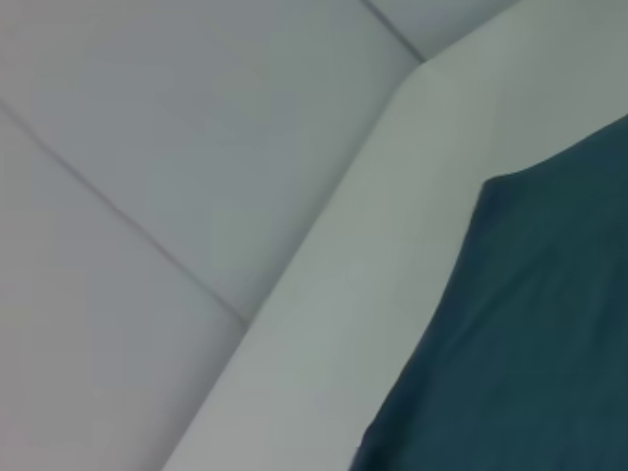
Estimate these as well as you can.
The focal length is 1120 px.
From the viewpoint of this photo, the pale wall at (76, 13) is 1.003 m away.
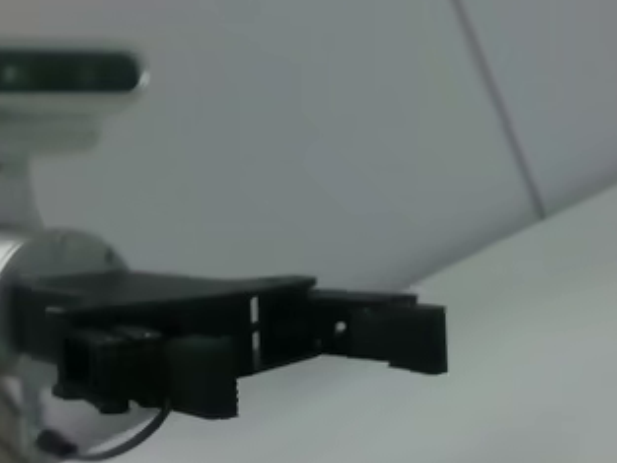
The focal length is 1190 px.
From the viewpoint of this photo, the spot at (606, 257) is 0.759 m away.
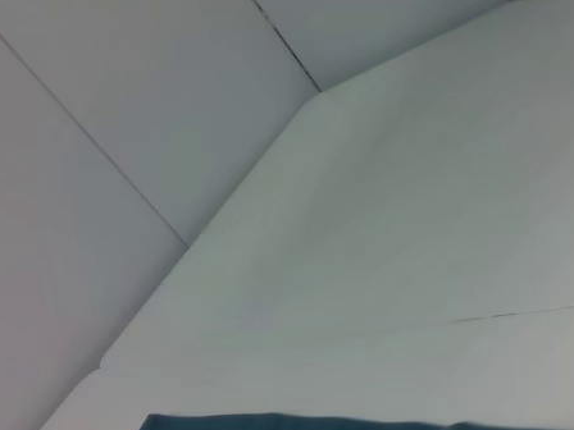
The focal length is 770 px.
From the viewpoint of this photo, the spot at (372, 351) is 0.581 m away.
